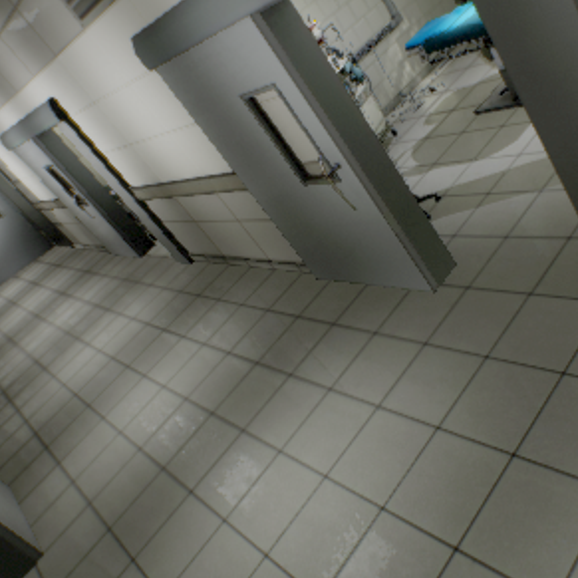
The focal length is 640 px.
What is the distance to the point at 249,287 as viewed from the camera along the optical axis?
247 inches

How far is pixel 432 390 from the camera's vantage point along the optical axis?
3573 mm

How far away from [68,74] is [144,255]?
11.9ft

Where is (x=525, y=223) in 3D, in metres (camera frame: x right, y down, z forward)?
(1.64, -0.46, 4.21)

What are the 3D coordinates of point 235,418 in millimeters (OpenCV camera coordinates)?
(-354, 902, 4640)

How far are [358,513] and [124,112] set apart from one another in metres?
4.23

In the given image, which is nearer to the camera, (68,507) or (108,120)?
(68,507)

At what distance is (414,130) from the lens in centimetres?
682

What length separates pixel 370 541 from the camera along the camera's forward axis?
3074mm

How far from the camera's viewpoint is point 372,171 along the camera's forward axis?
12.8 ft

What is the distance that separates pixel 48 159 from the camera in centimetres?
877

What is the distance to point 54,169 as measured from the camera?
8.91 meters

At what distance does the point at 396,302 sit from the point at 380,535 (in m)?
1.80

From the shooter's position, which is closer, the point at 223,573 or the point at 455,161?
the point at 223,573

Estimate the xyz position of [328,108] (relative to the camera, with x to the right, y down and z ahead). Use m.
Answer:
(0.25, -1.08, 3.71)

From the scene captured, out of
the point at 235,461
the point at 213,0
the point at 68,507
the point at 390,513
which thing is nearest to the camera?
the point at 390,513

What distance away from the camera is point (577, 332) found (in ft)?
10.5

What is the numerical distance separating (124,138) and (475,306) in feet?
13.4

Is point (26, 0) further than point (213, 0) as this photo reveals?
Yes

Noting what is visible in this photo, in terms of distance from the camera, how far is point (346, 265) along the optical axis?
4.88m

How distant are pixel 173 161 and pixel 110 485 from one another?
2822mm

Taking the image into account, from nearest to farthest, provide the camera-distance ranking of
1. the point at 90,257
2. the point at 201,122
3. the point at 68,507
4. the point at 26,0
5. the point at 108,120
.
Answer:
the point at 201,122, the point at 68,507, the point at 26,0, the point at 108,120, the point at 90,257

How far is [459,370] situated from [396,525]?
3.11 feet
